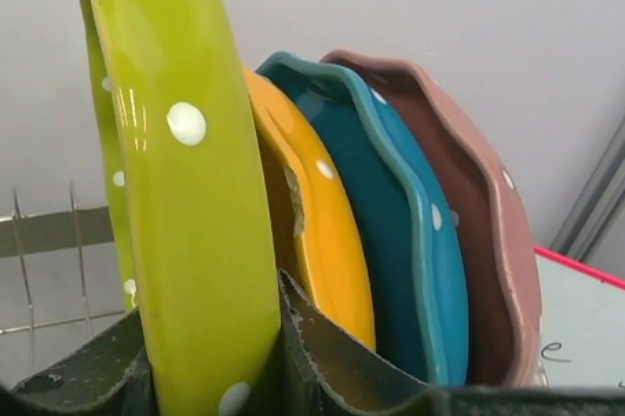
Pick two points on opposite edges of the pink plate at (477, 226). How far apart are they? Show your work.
Physical size ≈ 11.4 cm
Edges: (389, 58), (534, 374)
Size in pixels = √((534 - 389)² + (374 - 58)²) = 348 px
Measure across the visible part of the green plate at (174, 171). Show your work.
Physical size ≈ 2.5 cm
Edges: (123, 162), (256, 140)
Size in pixels = √((256 - 123)² + (162 - 140)²) = 135 px
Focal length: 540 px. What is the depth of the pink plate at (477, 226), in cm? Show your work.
Distance from the camera = focal length · physical size / size in pixels = 540 · 11.4 / 348 = 17.7 cm
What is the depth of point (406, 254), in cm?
15.5
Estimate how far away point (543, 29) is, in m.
0.42
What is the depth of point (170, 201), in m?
0.09
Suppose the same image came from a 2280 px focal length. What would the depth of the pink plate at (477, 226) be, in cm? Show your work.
Distance from the camera = focal length · physical size / size in pixels = 2280 · 11.4 / 348 = 74.7 cm
